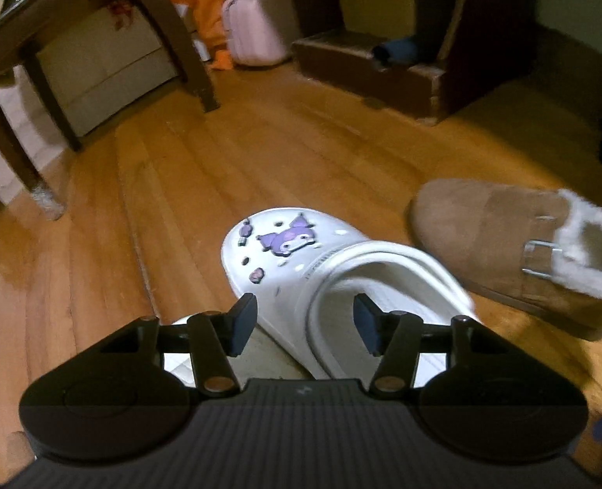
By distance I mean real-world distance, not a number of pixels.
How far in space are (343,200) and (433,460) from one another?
0.984 ft

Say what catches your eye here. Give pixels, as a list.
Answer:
- white clog (339, 272)

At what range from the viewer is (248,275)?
206 mm

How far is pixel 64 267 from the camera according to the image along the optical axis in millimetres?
364

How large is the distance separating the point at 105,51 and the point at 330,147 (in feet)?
2.51

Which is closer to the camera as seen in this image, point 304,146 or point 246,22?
point 304,146

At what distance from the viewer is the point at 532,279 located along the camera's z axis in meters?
0.17

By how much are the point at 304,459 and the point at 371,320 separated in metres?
0.07

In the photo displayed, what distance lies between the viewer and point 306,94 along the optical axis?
0.50 m

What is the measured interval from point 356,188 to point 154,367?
30.2cm

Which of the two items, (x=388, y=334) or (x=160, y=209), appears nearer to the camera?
(x=388, y=334)

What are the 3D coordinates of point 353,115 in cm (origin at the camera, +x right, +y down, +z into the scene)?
(8.3, -20.4, 42.4)

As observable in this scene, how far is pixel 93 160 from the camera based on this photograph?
571mm

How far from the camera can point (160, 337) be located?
84mm

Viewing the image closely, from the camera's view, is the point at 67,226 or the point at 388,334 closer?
the point at 388,334

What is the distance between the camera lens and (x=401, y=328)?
88 millimetres

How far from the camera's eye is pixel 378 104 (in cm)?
43.2

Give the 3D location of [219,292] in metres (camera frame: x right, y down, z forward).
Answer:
(-0.082, 0.049, 0.284)
